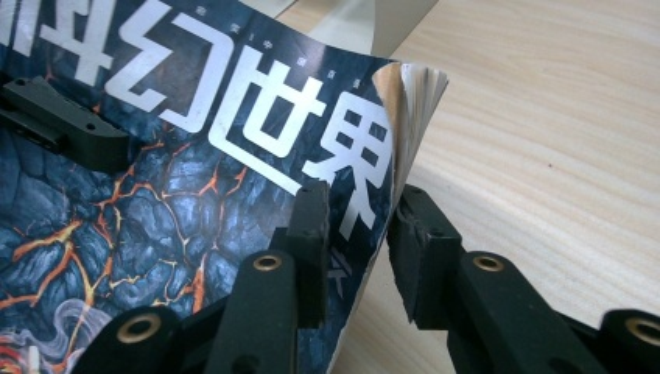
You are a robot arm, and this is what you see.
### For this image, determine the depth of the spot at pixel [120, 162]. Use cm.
about 12.1 cm

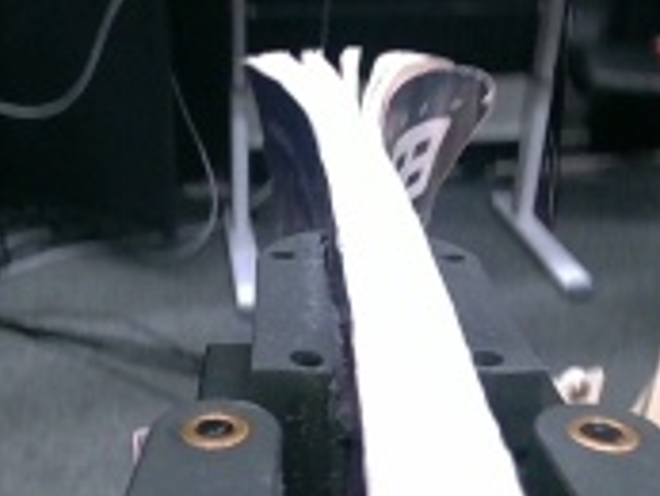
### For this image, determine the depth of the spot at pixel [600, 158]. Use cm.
about 267.3 cm

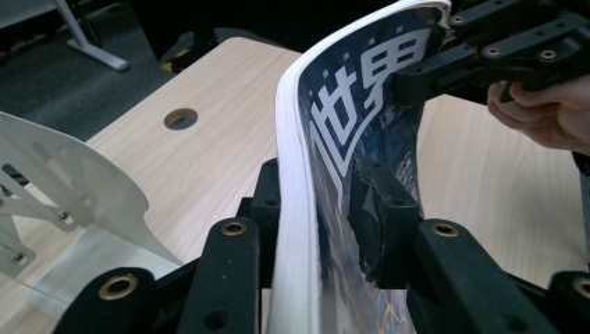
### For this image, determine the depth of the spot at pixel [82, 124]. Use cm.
about 139.8 cm

